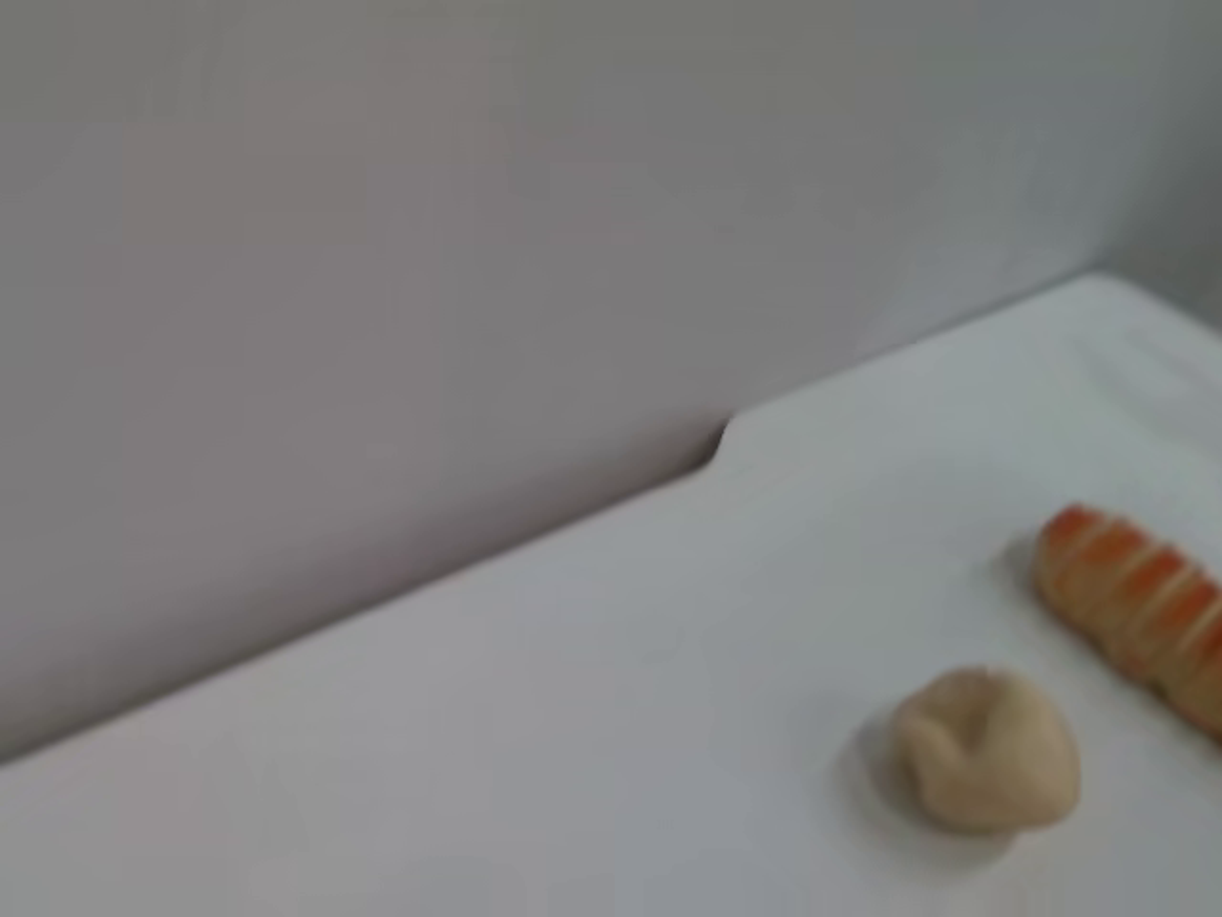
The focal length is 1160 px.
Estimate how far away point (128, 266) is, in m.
0.30
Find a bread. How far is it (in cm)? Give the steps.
Location: (1142, 610)
Opposite edges: (1110, 664), (1187, 557)
Span in the image = √((1187 − 1110)² + (664 − 557)²) = 132 px
Real span ≈ 5.2 cm
Depth = focal length × real span / span in the image = 1160 × 5.2 / 132 = 45.7 cm
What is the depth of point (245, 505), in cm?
38.4
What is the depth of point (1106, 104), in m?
0.64
